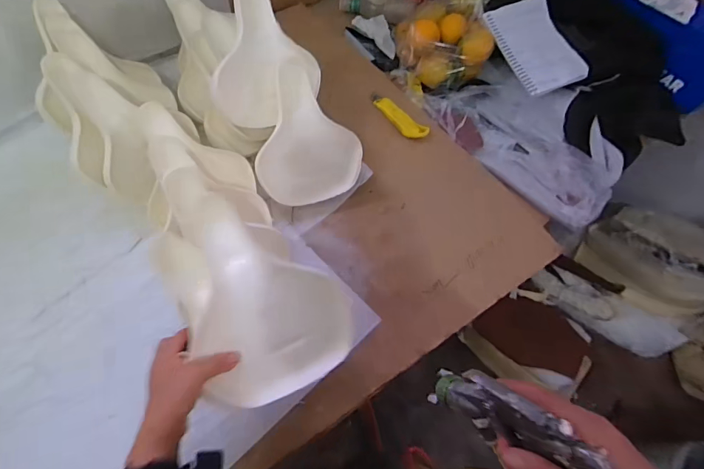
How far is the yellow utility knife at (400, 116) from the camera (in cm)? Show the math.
Edges: (372, 98), (425, 137)
True size across the line of sight: about 14.0 cm
Size in pixels = sqrt((425 - 372)^2 + (137 - 98)^2) = 66 px
Focal length: about 410 px
Distance = focal length * true size / size in pixels = 410 * 14.0 / 66 = 87.0 cm
